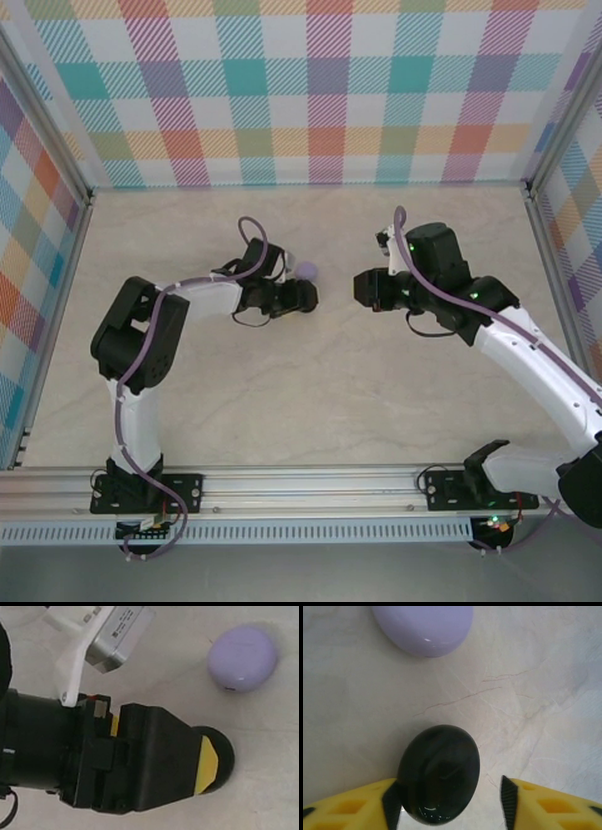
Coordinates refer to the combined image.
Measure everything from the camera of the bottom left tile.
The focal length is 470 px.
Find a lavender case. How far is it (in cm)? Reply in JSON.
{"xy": [243, 657], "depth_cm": 33.7}
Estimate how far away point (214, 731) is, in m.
0.331
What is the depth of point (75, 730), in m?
0.268
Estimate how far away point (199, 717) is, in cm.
36.1
